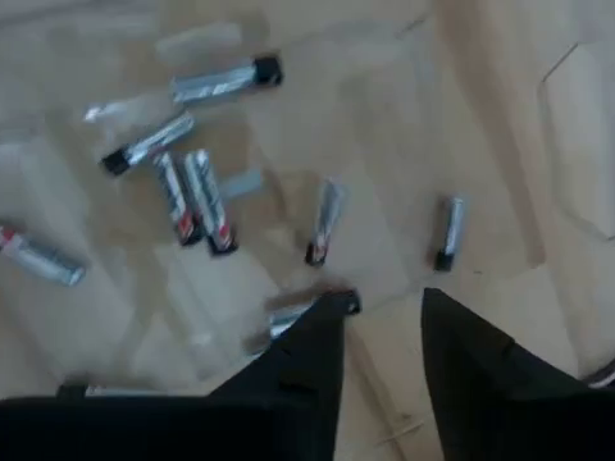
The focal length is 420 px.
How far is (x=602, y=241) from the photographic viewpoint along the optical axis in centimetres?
26.3

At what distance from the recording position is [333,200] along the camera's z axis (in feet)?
0.722

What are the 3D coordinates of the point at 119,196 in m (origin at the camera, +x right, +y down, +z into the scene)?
(-0.087, -0.016, 0.199)

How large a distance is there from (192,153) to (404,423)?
205 millimetres

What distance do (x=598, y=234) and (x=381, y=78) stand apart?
0.595ft

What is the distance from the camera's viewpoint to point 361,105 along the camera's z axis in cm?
21.3

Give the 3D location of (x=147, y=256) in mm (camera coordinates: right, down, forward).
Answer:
(-77, 13, 207)

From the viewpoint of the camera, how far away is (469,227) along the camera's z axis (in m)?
0.240

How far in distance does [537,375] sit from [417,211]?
0.177 m

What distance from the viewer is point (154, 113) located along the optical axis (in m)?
0.195

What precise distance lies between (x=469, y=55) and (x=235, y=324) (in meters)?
0.191

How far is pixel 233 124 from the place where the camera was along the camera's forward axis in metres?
0.202

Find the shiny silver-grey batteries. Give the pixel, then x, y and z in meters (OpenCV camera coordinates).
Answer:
(197, 197), at (-0.052, -0.016, 0.205)

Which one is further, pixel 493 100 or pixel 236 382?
pixel 493 100

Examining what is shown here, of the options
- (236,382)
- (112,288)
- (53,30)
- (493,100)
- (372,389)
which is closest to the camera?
(236,382)

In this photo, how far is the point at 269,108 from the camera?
0.204 m

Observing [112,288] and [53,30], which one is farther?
[112,288]

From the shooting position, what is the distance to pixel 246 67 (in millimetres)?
197
